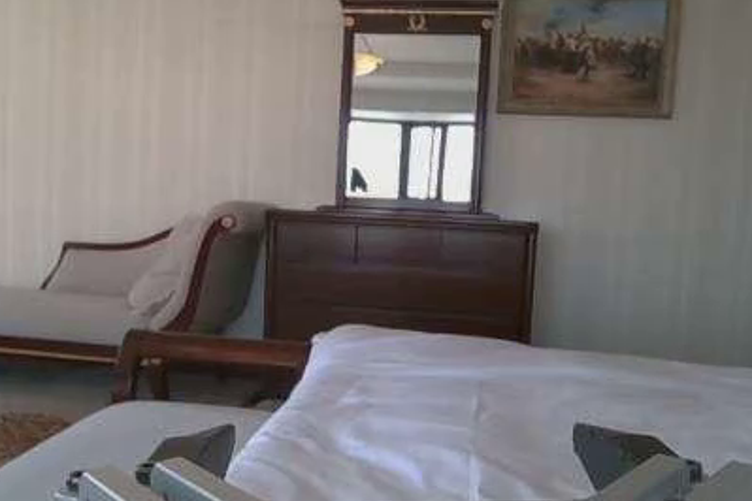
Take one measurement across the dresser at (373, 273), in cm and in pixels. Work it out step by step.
Actual size ≈ 113.7 cm
Opposite edges: (266, 273), (534, 275)
Size in the image = √((534 - 266)² + (275 - 273)²) = 268 px
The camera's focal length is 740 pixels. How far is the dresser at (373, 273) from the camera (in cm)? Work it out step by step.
Distance from the camera = focal length · actual size / size in the image = 740 · 113.7 / 268 = 313.9 cm
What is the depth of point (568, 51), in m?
3.44
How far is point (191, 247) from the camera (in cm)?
304.8
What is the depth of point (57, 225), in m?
3.85
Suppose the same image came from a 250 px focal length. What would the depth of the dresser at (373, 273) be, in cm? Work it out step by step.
Distance from the camera = focal length · actual size / size in the image = 250 · 113.7 / 268 = 106.1 cm
